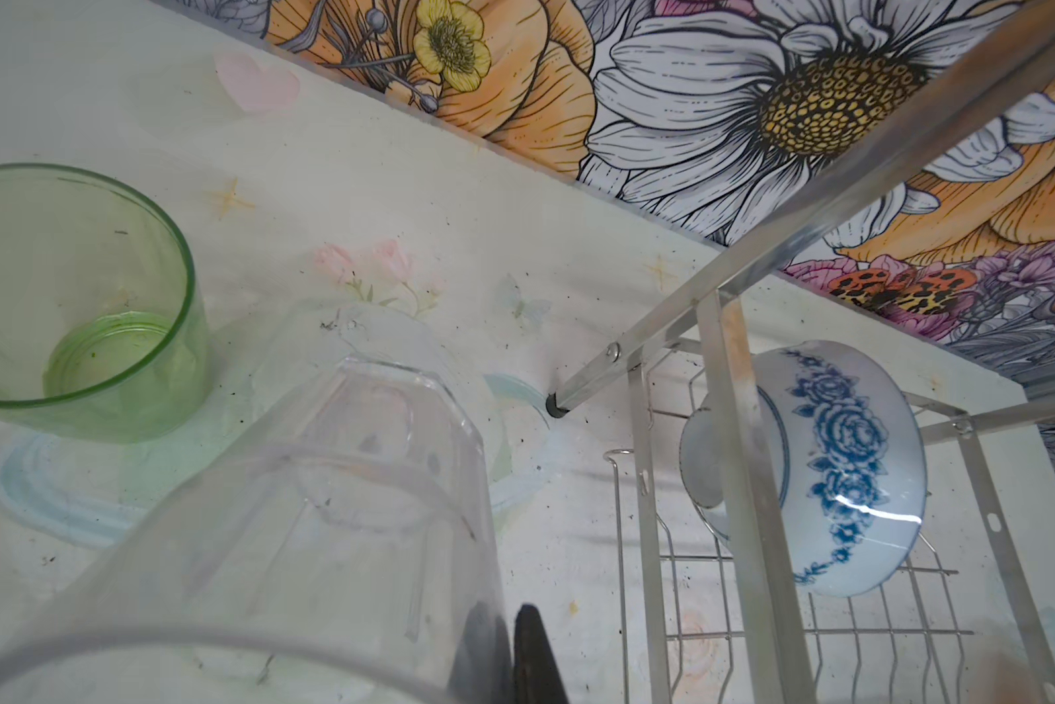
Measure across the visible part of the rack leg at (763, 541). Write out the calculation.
True size ≈ 1.6 cm
Edge pixels: (732, 546), (785, 539)
Size in the image = sqrt((785 - 732)^2 + (546 - 539)^2) = 53 px
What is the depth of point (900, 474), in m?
0.17
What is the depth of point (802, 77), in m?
0.32
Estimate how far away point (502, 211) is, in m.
0.35
